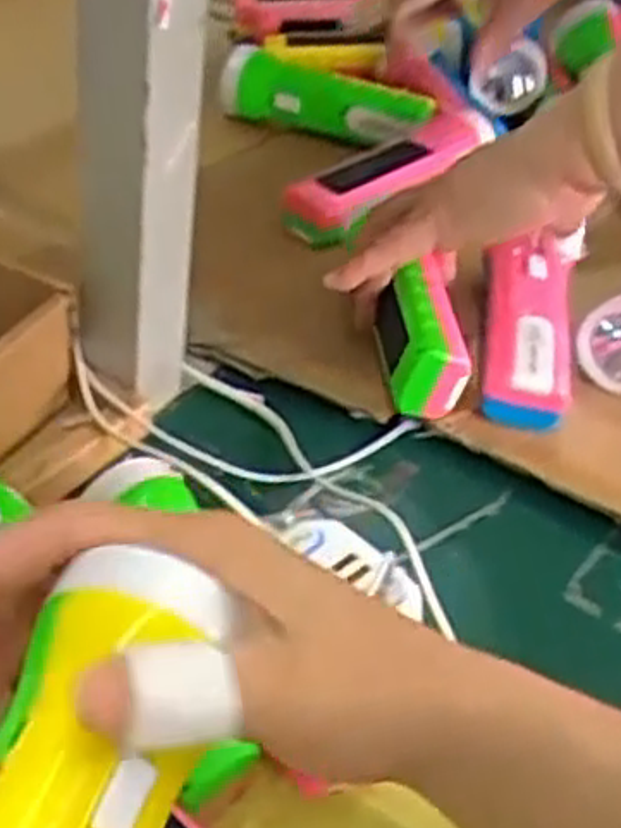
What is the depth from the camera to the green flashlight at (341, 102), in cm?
86.3
